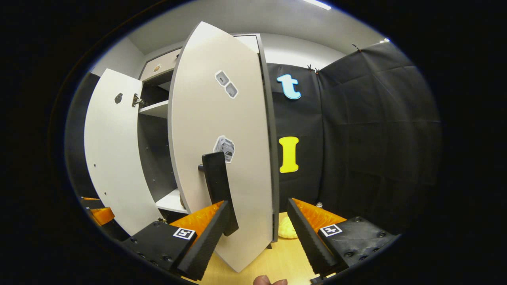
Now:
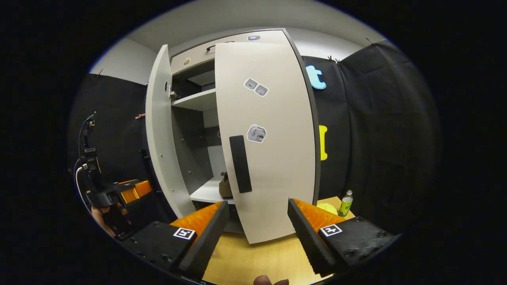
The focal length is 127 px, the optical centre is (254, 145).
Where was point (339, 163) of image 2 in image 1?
[311, 174]
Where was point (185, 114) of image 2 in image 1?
[153, 121]
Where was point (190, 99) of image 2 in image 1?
[157, 106]
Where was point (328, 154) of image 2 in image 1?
[299, 165]
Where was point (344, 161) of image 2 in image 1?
[316, 172]
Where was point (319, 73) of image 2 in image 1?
[295, 83]
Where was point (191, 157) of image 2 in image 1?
[155, 166]
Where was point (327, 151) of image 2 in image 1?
[298, 163]
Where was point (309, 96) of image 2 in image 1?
[268, 107]
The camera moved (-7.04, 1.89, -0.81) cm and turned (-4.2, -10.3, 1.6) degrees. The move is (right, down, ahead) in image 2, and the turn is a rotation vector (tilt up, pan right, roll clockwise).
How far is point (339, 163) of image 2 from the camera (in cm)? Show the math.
In image 1: (311, 174)
Lens distortion: too large to triangulate
Estimated depth ≈ 95.8 cm
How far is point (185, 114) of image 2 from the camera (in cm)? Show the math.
In image 1: (153, 121)
Lens distortion: too large to triangulate
Estimated depth ≈ 50.4 cm
